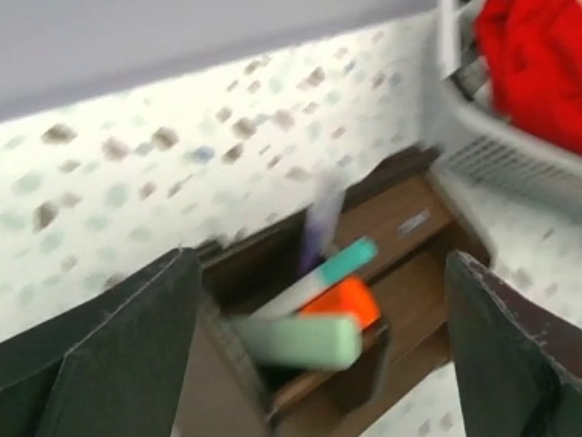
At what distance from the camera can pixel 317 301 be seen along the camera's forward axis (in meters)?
0.319

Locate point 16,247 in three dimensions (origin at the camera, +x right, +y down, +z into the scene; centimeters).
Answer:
(-17.6, 1.8, 41.0)

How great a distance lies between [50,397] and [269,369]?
0.250 metres

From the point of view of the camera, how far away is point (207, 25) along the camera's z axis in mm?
514

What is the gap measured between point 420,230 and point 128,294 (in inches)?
10.75

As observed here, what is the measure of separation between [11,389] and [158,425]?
5.3cm

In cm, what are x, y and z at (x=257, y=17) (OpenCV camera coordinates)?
(-3.1, -18.5, 54.6)

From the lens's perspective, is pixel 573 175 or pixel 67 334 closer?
pixel 67 334

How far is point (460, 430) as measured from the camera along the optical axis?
0.456m

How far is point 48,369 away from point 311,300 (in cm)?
24.3

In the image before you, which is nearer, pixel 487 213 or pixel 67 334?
pixel 67 334

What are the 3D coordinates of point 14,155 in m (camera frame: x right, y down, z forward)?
(-0.193, -0.045, 0.440)

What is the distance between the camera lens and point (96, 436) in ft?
0.307

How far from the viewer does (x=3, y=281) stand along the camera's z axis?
0.397 m

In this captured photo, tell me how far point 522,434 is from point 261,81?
1.660 feet

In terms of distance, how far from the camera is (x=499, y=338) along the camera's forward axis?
0.095m

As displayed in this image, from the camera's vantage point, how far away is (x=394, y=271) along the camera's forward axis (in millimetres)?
393

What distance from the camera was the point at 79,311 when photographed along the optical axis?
0.350 feet

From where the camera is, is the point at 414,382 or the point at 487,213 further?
the point at 487,213

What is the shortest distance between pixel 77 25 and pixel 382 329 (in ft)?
0.980

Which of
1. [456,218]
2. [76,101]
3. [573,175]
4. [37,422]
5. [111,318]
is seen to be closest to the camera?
[37,422]

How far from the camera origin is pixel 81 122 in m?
0.471

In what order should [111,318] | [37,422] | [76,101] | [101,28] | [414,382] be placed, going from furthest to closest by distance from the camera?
[76,101] > [101,28] > [414,382] > [111,318] > [37,422]
